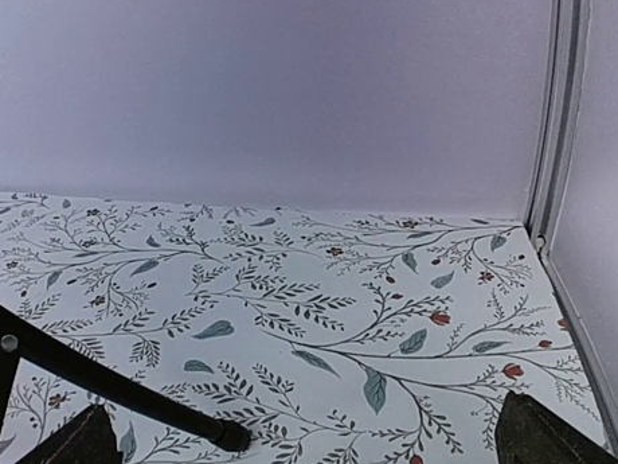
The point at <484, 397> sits 27.5cm from the camera.
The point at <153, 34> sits 44.8cm from the camera.
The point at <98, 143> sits 52.3cm from the camera.
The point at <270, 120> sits 48.0cm from the camera.
